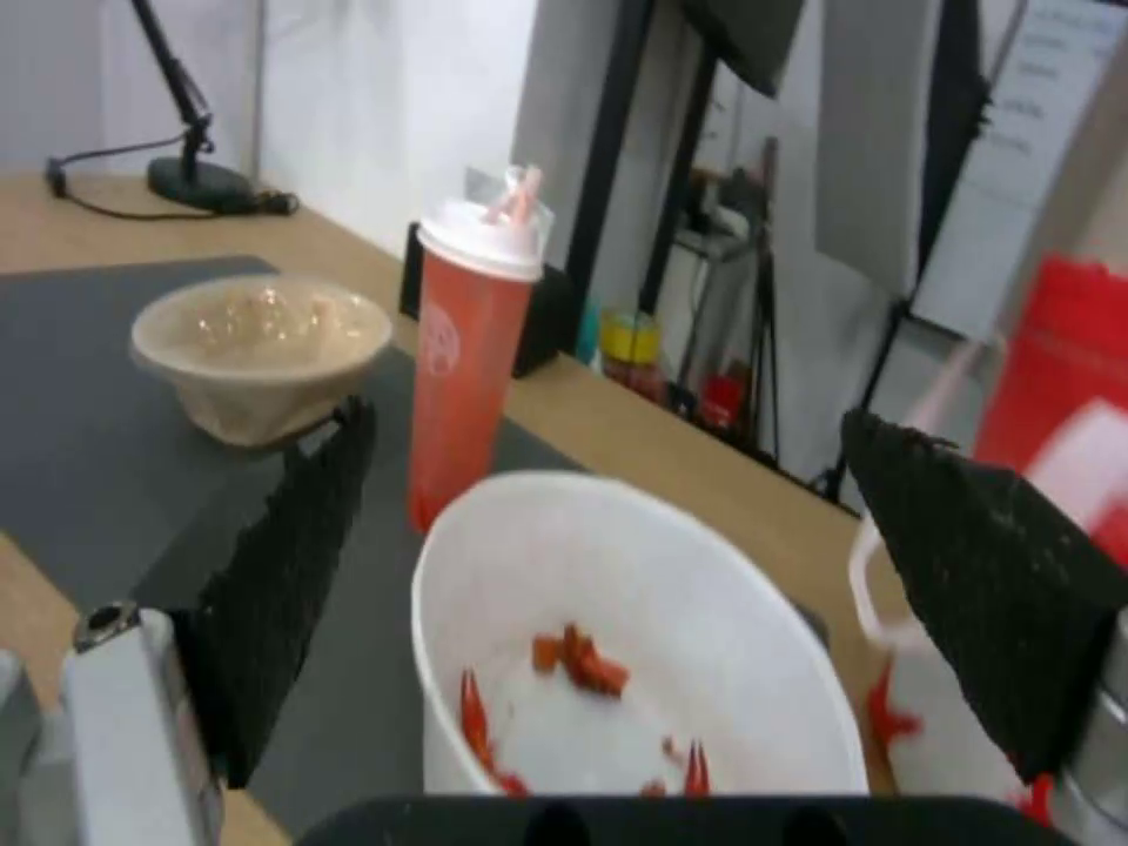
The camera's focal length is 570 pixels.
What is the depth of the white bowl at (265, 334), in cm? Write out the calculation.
Real span ≈ 16.6 cm
Opposite edges: (186, 410), (321, 281)
Apparent span = √((321 − 186)² + (410 − 281)²) = 187 px
Depth = focal length × real span ÷ apparent span = 570 × 16.6 ÷ 187 = 50.6 cm
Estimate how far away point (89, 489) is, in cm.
38.9
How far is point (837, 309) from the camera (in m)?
2.600
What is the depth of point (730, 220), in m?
2.155
